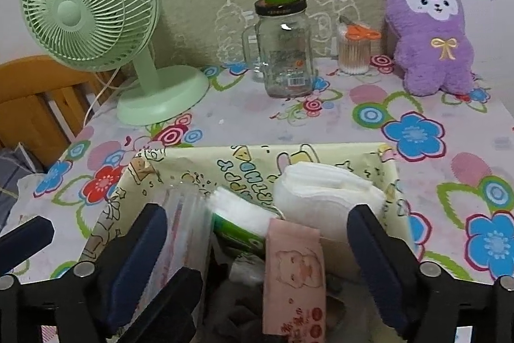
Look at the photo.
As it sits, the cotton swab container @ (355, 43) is 8.0 centimeters tall.
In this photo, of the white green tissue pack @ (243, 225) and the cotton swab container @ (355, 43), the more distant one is the cotton swab container.
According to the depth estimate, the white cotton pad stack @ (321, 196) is 17.5 centimeters from the camera.
